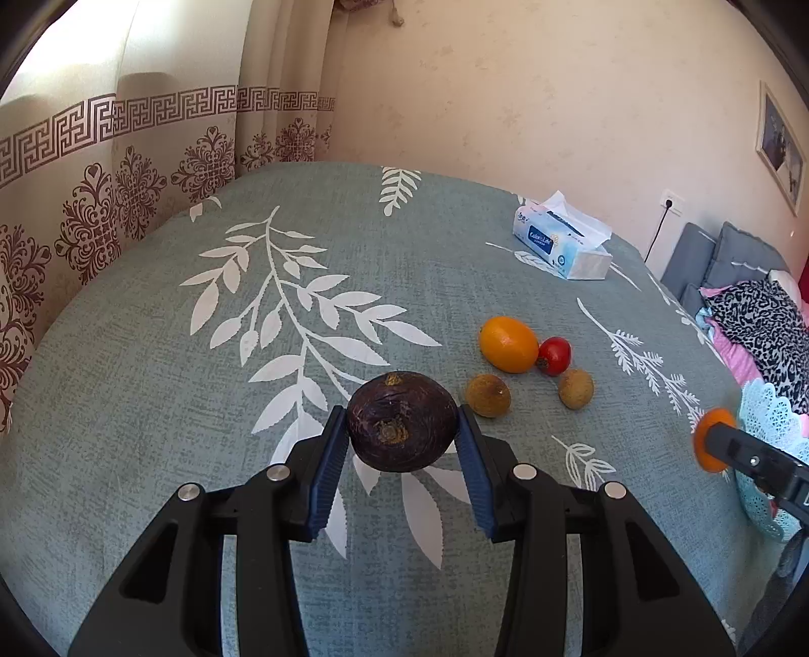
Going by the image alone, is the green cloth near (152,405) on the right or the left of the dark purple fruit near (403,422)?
Left.

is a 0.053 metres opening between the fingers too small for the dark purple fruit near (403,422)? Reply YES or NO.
NO.

